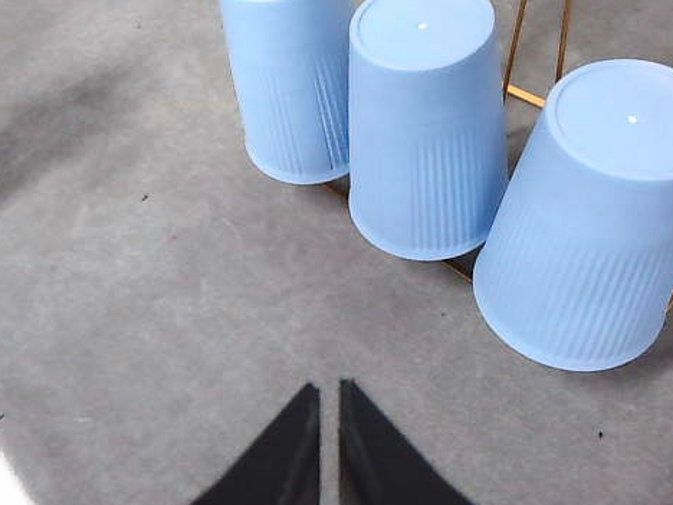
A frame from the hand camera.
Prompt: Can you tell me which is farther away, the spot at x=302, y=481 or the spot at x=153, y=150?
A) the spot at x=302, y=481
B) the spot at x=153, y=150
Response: B) the spot at x=153, y=150

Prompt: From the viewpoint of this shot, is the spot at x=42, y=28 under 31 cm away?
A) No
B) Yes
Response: A) No

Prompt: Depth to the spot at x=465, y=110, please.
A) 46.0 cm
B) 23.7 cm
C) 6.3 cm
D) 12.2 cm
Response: B) 23.7 cm

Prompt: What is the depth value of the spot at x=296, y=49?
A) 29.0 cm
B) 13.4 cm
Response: A) 29.0 cm

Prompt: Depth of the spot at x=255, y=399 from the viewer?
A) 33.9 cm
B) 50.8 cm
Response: A) 33.9 cm

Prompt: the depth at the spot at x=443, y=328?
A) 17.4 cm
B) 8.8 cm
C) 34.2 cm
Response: C) 34.2 cm

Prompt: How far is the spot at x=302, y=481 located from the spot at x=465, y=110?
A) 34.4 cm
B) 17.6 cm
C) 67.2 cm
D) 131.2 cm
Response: B) 17.6 cm

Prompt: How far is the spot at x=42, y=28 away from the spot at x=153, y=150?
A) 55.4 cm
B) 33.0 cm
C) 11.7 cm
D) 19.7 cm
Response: D) 19.7 cm

